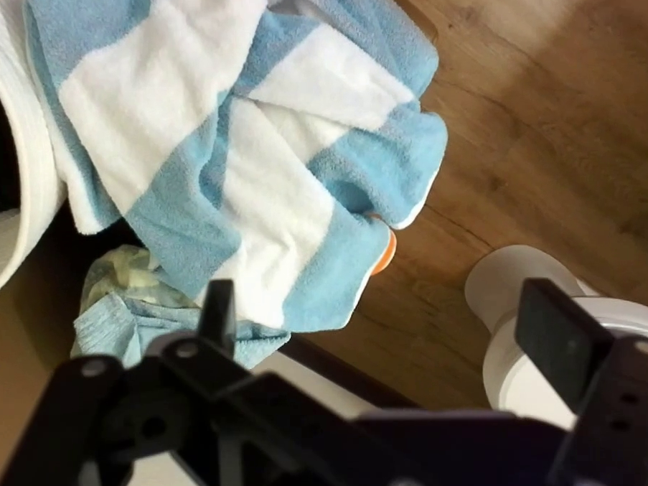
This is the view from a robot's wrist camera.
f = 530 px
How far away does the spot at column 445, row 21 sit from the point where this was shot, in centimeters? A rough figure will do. 115 cm
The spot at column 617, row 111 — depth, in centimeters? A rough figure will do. 125 cm
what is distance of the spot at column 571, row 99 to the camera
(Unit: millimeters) 1232 mm
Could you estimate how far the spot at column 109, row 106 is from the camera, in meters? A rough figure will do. 0.41 m
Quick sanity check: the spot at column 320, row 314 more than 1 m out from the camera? no
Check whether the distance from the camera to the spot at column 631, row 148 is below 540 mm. no
